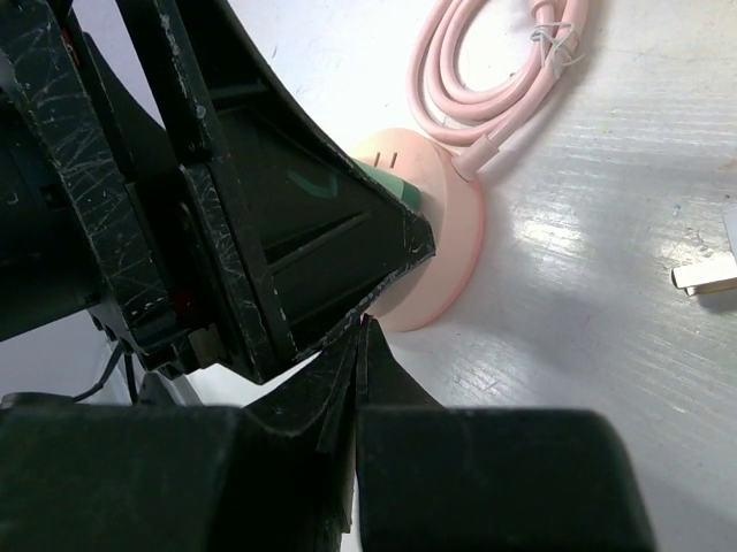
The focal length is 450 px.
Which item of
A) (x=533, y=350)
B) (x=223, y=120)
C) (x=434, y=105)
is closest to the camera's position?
(x=223, y=120)

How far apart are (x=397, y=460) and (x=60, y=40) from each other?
0.102 m

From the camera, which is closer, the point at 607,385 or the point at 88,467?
the point at 88,467

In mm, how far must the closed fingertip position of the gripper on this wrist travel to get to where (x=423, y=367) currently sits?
79

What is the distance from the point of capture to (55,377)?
0.591 metres

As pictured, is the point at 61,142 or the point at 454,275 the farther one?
the point at 454,275

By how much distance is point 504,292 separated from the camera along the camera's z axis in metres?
0.194

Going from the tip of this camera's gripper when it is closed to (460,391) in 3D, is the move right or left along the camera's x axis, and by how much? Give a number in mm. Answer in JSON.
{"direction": "right", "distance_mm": 42}

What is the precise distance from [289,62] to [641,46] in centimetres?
29.5

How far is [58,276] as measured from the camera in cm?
10.1

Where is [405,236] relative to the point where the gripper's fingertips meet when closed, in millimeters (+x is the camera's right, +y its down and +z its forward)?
(15, -31, 3)

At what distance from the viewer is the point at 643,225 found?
6.26 inches

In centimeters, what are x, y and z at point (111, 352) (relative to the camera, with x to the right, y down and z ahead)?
(-35.4, 10.5, 59.6)

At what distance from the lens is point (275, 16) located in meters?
0.431

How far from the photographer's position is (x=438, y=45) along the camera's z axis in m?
0.250

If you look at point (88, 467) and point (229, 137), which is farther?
point (229, 137)

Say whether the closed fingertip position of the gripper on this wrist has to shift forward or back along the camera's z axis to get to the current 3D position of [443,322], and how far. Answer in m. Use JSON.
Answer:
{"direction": "forward", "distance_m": 0.065}

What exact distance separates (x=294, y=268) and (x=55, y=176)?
56 mm

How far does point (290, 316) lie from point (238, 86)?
0.056 metres

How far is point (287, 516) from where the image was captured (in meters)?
0.051

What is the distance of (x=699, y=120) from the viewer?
152 mm

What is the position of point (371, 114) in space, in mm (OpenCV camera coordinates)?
(-4, -102, 289)

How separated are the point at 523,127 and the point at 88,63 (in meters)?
0.167

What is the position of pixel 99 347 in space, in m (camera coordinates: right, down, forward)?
(-0.382, 0.102, 0.617)

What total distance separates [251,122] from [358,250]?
0.159 feet

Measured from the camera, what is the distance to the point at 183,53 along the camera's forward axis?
85 millimetres

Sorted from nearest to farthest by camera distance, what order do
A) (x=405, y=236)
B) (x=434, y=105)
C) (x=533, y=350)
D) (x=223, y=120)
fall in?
(x=223, y=120) → (x=405, y=236) → (x=533, y=350) → (x=434, y=105)
